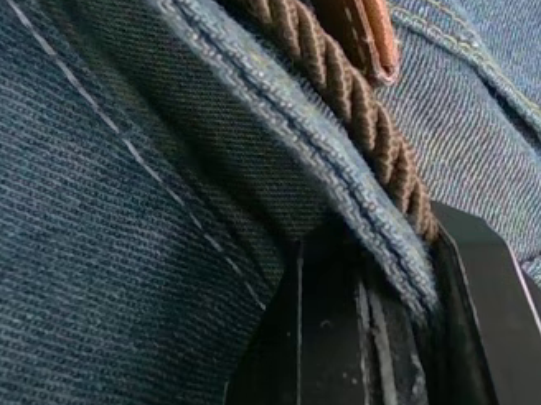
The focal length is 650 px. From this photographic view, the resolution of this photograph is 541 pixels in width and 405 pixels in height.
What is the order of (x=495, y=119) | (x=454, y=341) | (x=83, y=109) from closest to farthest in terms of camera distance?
1. (x=454, y=341)
2. (x=83, y=109)
3. (x=495, y=119)

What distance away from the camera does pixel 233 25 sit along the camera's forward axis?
7.7 centimetres

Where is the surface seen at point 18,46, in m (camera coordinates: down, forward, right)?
(-0.019, 0.084, -0.031)

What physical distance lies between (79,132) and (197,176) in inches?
0.63

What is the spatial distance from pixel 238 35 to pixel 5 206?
0.115ft

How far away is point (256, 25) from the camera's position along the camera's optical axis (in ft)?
0.257

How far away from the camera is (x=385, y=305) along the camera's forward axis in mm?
68

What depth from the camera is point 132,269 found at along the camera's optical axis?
0.290ft

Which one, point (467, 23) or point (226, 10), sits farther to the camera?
point (467, 23)

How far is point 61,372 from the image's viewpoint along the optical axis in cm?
8.1

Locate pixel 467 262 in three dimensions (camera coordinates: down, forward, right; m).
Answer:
(0.006, 0.069, 0.021)

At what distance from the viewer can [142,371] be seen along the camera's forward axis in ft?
0.283

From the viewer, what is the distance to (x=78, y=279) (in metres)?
0.085

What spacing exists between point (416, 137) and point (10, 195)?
0.204 feet

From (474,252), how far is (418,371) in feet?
0.049

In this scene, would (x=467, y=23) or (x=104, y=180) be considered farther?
(x=467, y=23)

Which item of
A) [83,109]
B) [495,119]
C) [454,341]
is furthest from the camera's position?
[495,119]

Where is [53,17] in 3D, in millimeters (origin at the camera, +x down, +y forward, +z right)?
(-23, 85, -27)

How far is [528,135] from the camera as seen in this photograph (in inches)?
4.81

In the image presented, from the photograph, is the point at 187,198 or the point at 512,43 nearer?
the point at 187,198

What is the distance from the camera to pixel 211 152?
0.086 metres

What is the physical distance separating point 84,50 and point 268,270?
0.127 ft
